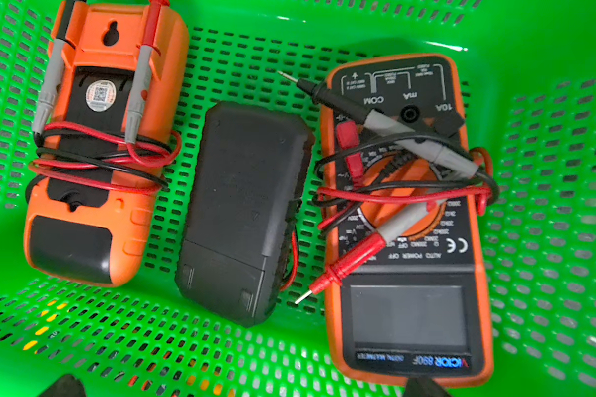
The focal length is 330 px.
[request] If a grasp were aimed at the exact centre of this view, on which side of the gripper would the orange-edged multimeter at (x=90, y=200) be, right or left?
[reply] Left.
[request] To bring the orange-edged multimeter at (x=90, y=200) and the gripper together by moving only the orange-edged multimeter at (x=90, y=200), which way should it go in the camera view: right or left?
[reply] Right.
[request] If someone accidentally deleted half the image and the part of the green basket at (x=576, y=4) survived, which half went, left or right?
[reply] Left.
